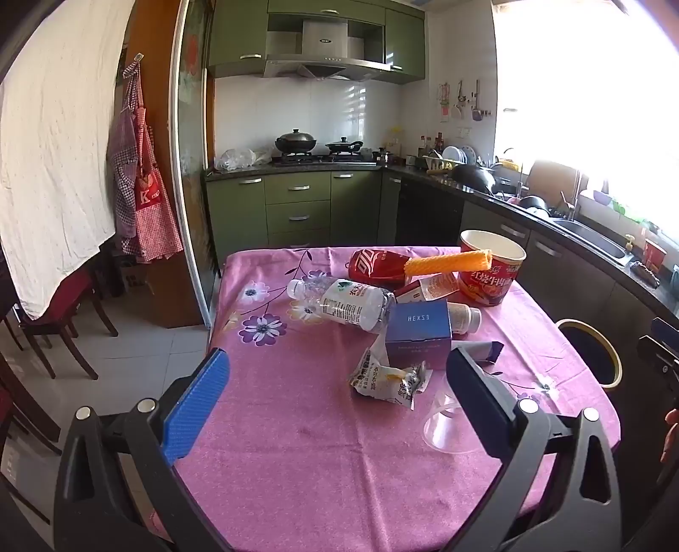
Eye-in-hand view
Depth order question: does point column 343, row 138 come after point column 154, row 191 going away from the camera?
yes
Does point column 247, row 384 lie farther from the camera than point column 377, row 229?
no
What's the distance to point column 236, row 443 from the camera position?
about 0.216 meters
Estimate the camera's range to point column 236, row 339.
about 0.353 meters
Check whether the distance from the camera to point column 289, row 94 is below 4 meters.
yes
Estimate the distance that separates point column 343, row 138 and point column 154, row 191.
about 1.546 meters
